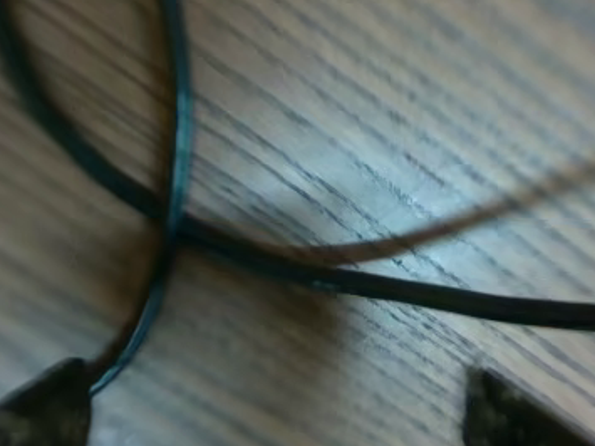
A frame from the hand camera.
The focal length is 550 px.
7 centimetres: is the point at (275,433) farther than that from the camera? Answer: yes
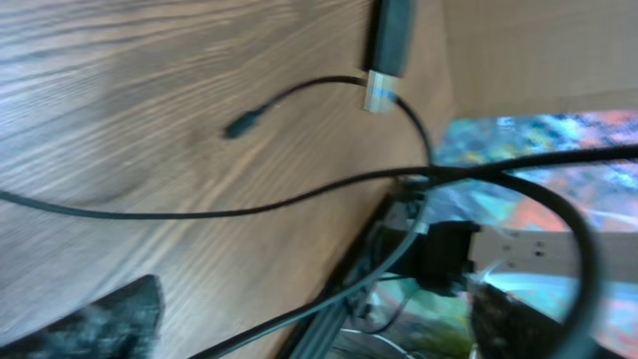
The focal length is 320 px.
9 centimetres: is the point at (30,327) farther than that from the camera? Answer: yes
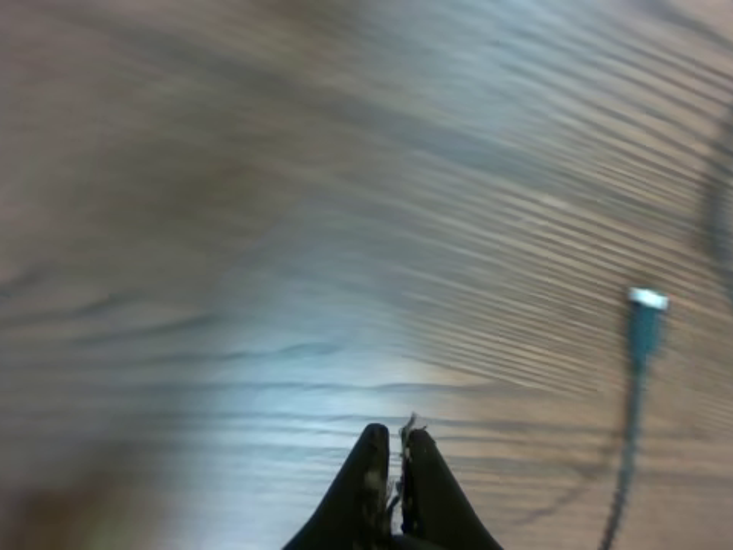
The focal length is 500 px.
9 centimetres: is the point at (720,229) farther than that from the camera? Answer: yes
